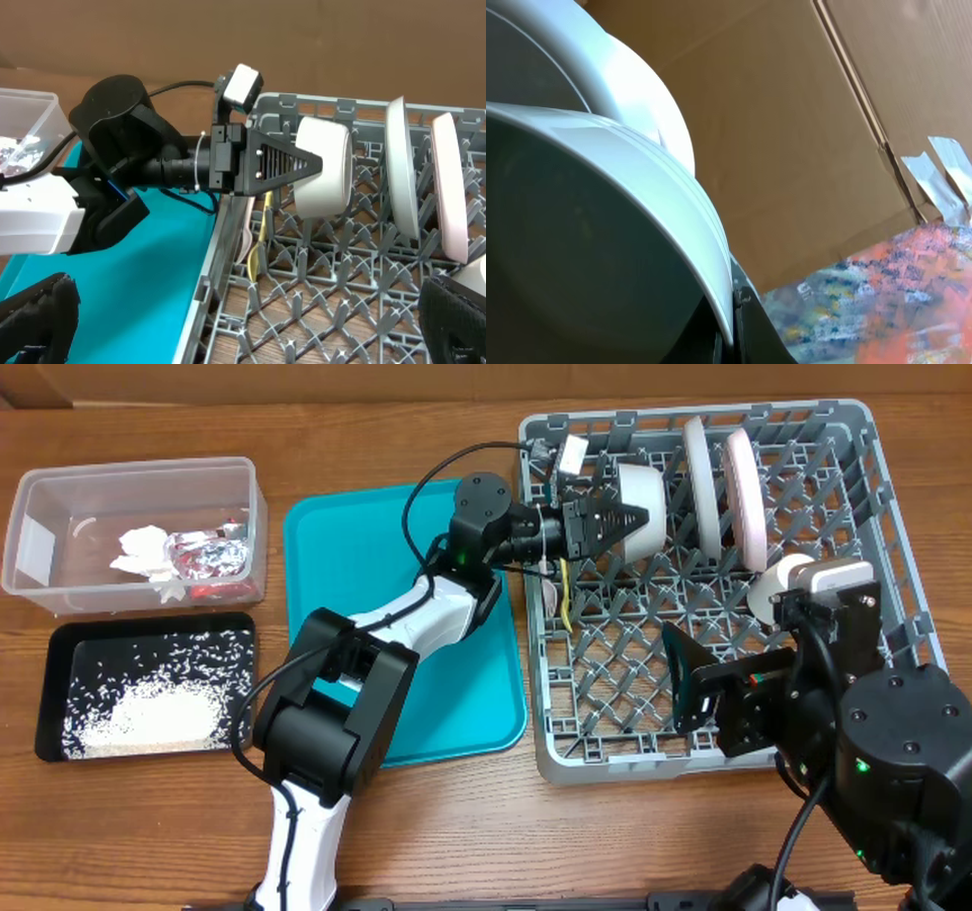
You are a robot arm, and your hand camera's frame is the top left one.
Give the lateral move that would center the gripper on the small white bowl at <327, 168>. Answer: I'd say 7.7 centimetres to the right.
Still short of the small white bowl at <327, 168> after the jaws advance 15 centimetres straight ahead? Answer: yes
